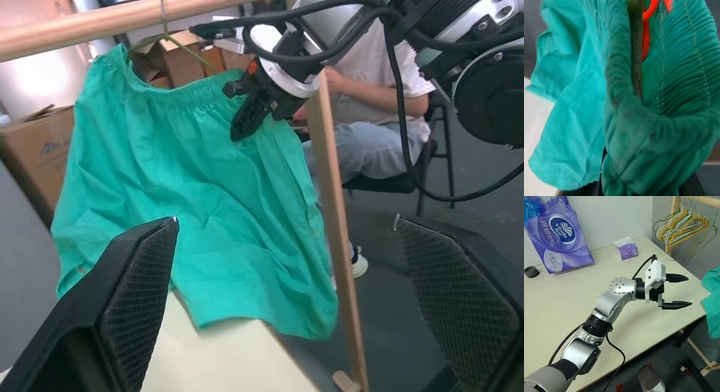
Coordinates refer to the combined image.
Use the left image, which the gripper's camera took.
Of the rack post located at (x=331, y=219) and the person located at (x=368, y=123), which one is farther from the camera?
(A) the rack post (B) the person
(B) the person
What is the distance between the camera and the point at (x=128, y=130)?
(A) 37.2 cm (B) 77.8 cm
(A) 37.2 cm
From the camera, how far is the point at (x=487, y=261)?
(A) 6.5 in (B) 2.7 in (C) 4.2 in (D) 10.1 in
(B) 2.7 in
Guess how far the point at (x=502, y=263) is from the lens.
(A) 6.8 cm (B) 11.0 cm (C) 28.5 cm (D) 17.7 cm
(A) 6.8 cm
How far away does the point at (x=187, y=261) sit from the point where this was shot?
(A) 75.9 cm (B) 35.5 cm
(B) 35.5 cm
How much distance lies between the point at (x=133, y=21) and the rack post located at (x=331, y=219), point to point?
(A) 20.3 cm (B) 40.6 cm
(B) 40.6 cm
